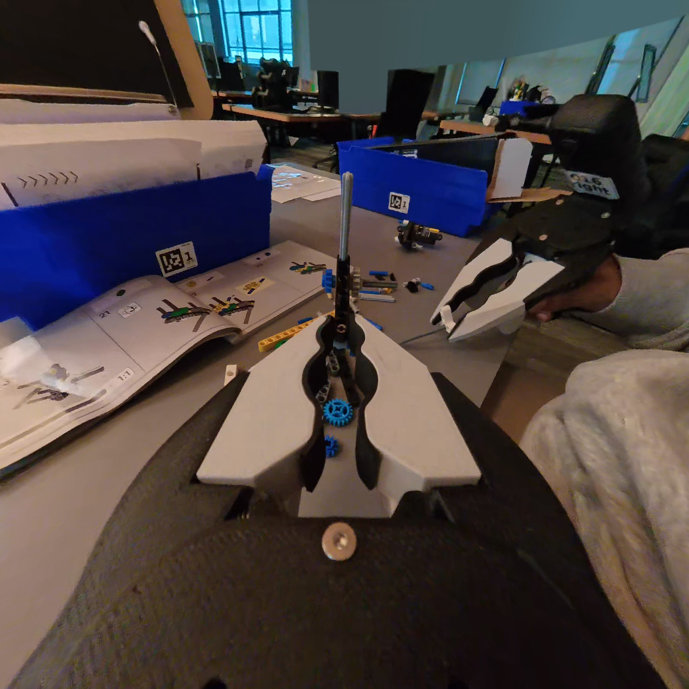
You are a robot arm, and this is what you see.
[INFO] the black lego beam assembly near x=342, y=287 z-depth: 16 cm
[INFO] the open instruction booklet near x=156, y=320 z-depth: 25 cm
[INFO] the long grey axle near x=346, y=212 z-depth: 14 cm
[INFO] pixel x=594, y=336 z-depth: 142 cm
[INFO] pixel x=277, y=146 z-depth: 473 cm
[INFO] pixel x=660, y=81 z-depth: 362 cm
